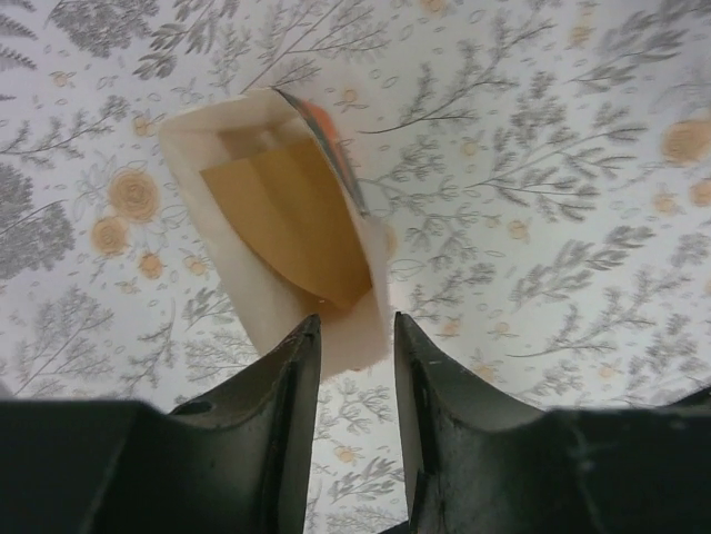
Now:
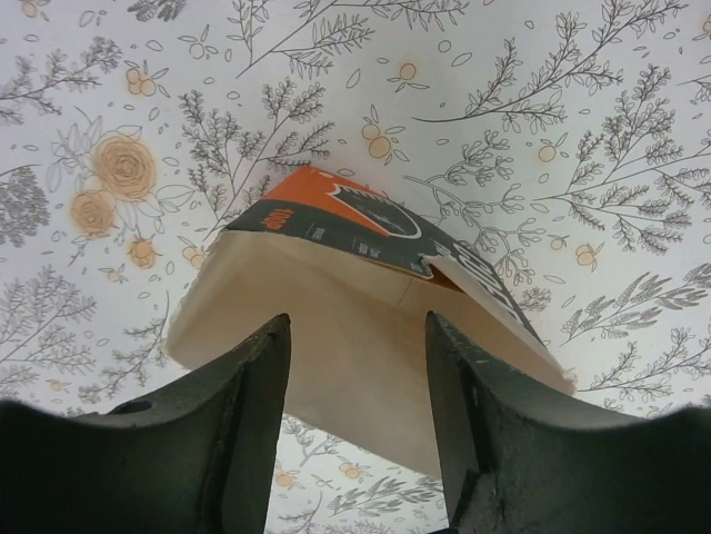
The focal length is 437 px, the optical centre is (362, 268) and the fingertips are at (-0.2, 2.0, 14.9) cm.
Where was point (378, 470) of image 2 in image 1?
[369, 450]
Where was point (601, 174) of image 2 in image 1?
[517, 160]
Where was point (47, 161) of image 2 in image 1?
[73, 196]
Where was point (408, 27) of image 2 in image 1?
[346, 62]
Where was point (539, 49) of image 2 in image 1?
[449, 68]
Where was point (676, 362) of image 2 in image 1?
[615, 318]
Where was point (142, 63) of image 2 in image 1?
[146, 111]
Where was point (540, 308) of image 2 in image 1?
[488, 281]
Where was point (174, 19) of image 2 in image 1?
[168, 76]
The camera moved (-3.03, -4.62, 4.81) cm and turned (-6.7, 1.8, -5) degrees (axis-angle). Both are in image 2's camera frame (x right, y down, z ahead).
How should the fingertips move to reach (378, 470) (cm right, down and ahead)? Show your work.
In image 1: (369, 450)
Lens distortion: small
With the camera's turn undone = (369, 450) rotated by (6.7, -1.8, 5) degrees = (342, 392)
Parallax in y = 392 - 470 = -78 px
Pixels from centre = 392 - 268 = 124 px
Depth = (focal length * move down - pixels from centre * move ahead) / parallax = (437 * (-4.62) - 124 * 4.81) / (-78) = (-2018.94 - 596.44) / (-78) = -2615.38 / (-78) = 33.5 cm
Right of the camera = (x - centre x) * depth / focal length = (378 - 362) * 33.5 / 437 = 1.2 cm
Down from the camera = (y - centre y) * depth / focal length = (470 - 268) * 33.5 / 437 = 15.5 cm
From the fingertips = (right, down, depth) - fingertips = (1.2, 15.5, 33.5) - (-0.2, 2.0, 14.9) = (1.4, 13.5, 18.6) cm
Would the fingertips close on that exact spot? no
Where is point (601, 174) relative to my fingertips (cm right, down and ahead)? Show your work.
In image 1: (517, 160)
Lens distortion: small
With the camera's turn undone = (517, 160) rotated by (6.7, -1.8, 5) degrees = (518, 119)
Parallax in x = 518 - 601 = -83 px
Pixels from centre = 518 - 362 = 156 px
Depth = (focal length * move right - pixels from centre * move ahead) / parallax = (437 * (-3.03) - 156 * 4.81) / (-83) = (-1324.11 - 750.36) / (-83) = -2074.47 / (-83) = 25.0 cm
Right of the camera: about 13.9 cm
Down from the camera: about -5.4 cm
From the fingertips = (right, down, depth) - fingertips = (13.9, -5.4, 25.0) - (-0.2, 2.0, 14.9) = (14.1, -7.4, 10.1) cm
Would the fingertips close on that exact spot? no
